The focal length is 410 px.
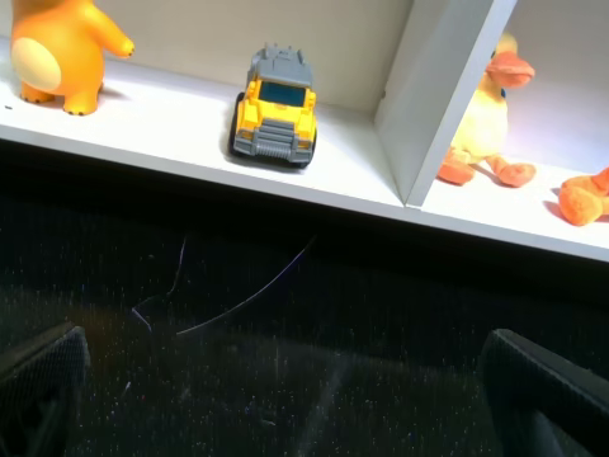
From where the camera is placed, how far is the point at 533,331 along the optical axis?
1.263ft

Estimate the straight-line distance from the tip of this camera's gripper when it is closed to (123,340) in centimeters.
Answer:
20.4

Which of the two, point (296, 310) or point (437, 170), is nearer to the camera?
point (437, 170)

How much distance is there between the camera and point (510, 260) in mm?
482

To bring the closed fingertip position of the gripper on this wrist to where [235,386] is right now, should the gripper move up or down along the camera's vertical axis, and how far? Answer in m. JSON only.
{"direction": "down", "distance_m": 0.065}

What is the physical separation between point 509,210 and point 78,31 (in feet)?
1.174

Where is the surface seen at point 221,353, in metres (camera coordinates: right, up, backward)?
(-0.057, -0.085, -0.276)

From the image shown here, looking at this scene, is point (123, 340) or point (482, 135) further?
point (482, 135)

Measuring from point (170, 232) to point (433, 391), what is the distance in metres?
0.249

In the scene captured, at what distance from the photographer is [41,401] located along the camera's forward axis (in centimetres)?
8.0

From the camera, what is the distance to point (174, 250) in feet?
1.142

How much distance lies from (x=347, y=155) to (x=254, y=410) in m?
0.218

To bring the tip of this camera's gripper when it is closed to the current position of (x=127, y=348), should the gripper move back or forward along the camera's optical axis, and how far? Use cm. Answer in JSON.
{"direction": "forward", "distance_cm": 16.3}

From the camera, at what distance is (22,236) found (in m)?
0.314

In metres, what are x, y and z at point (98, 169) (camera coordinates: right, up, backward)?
(-0.221, 0.063, -0.419)

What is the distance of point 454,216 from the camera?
1.063 ft

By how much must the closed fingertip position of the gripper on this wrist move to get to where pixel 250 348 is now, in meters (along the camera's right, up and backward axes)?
(-0.028, -0.048, -0.191)

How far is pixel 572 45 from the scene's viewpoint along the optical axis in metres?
0.402

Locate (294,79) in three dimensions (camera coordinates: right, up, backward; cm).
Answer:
(-0.7, 10.3, -28.7)

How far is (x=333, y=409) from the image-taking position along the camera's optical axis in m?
0.266

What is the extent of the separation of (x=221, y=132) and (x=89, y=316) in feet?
0.579

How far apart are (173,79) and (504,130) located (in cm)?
31.9

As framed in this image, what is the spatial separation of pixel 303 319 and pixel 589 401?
0.263m

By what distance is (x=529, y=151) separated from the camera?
0.455 metres

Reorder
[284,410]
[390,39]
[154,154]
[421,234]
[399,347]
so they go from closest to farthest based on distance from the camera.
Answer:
[284,410]
[154,154]
[399,347]
[390,39]
[421,234]

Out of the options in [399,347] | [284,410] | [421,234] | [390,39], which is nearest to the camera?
[284,410]

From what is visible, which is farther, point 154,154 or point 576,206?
point 576,206
